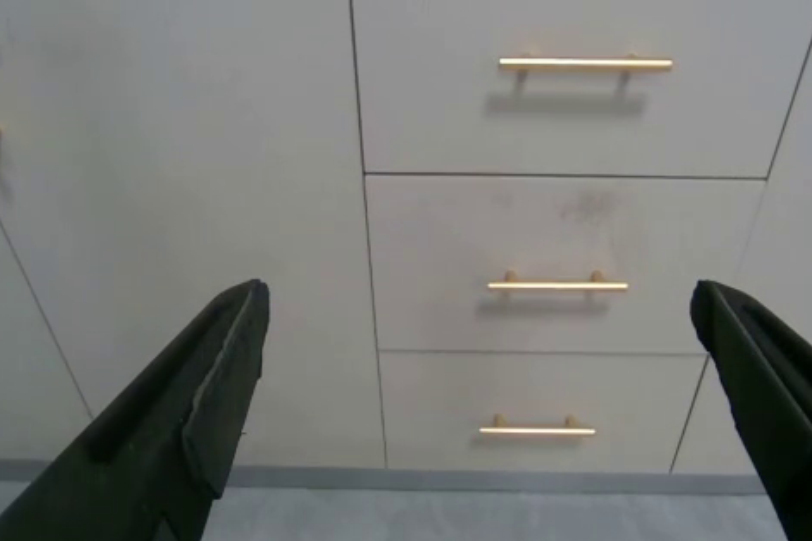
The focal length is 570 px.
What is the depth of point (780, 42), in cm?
51.9
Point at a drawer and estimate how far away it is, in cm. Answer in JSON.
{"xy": [457, 118], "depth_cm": 54.6}
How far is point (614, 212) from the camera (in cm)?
61.1
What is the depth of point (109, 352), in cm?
71.9
